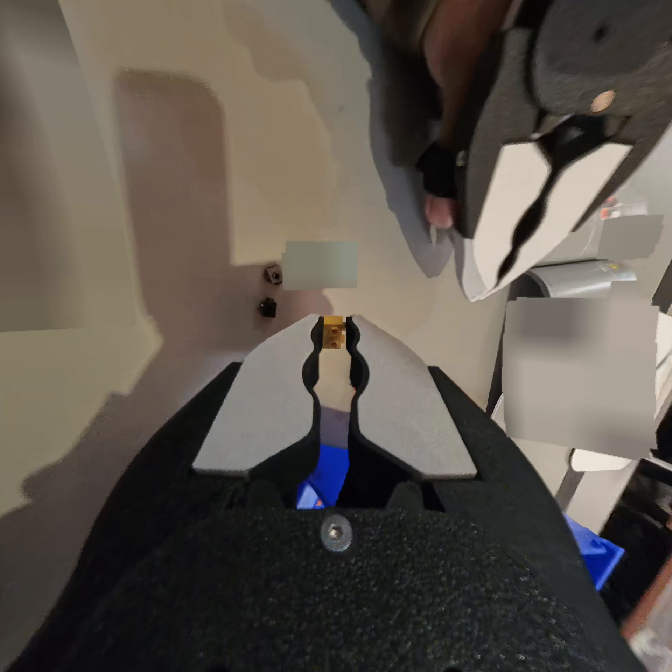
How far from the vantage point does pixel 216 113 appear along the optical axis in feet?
0.48

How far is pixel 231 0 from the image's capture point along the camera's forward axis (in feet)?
0.45

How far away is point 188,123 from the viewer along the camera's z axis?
145mm

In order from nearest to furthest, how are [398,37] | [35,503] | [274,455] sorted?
[274,455], [398,37], [35,503]

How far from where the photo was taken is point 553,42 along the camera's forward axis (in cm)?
8.9

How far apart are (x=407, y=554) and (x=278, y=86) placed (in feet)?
0.68

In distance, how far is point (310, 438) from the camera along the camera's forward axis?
7.1 centimetres

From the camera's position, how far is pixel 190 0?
133 millimetres

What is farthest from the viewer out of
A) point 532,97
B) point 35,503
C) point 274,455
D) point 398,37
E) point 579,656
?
point 35,503

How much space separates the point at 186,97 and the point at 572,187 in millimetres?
192

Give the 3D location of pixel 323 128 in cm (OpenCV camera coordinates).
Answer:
(-0.7, -12.3, 16.7)

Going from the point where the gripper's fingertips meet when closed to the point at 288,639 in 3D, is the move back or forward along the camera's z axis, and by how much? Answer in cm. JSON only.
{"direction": "back", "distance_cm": 10.6}

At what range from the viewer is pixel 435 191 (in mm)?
146

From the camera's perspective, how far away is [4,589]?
0.17m

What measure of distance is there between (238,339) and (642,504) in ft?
7.04

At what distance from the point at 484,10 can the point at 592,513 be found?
0.64 m

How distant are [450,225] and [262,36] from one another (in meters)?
0.14

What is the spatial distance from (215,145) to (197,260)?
0.06 meters

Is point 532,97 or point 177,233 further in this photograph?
point 177,233

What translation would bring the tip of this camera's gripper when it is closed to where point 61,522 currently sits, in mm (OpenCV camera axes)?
(-171, 124, 31)

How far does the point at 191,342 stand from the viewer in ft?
0.57

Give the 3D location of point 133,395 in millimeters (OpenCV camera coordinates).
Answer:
(-122, 36, 170)

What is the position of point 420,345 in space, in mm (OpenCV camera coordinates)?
(71, 8, 237)

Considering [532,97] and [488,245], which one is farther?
[488,245]

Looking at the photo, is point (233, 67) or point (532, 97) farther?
point (233, 67)

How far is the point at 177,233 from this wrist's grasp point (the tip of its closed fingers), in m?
0.10

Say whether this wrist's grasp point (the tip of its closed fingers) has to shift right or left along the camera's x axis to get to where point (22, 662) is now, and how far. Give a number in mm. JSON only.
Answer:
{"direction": "left", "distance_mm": 43}
